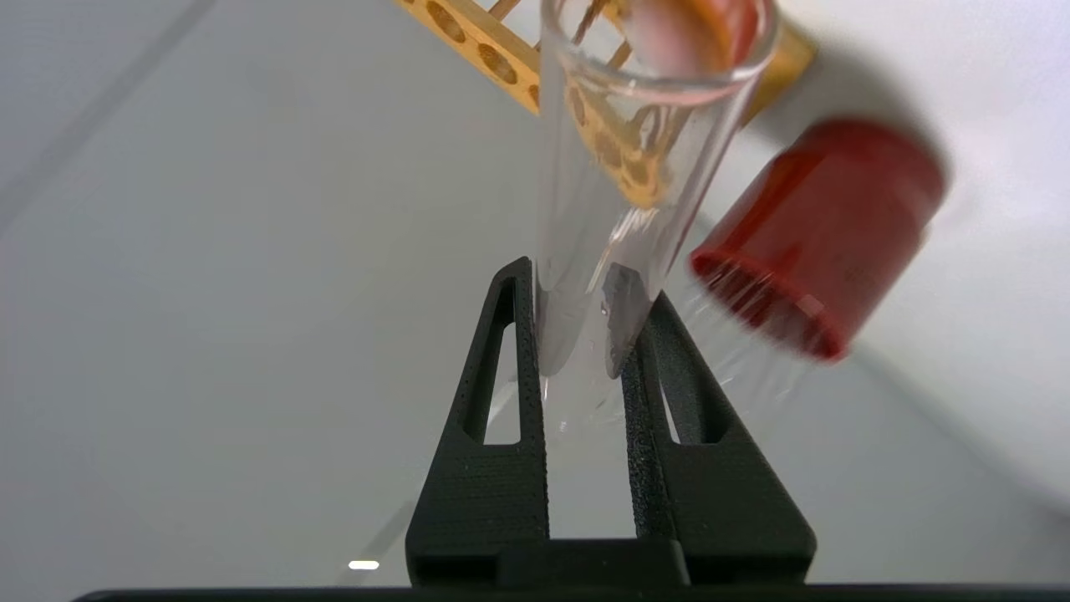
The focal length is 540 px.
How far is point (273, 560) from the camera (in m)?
0.419
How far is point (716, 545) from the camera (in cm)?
6.6
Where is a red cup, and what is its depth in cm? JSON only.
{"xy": [804, 256], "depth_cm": 21.8}
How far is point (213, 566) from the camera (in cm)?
41.6
